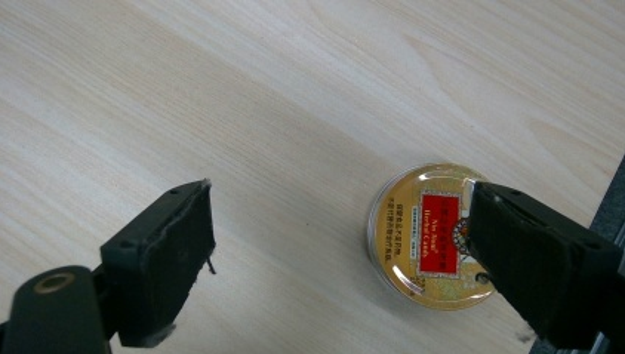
(1) Please tell me the depth of the surface at (x=344, y=328) as seen from the camera.
Solution: Roughly 167 millimeters.
(2) What's the distance between the surface at (x=111, y=58) and the round gold tin at (x=421, y=237)?
Solution: Roughly 188 millimeters.
(3) What's the distance from my viewpoint to the round gold tin at (x=421, y=237)?
Solution: Roughly 149 millimeters.
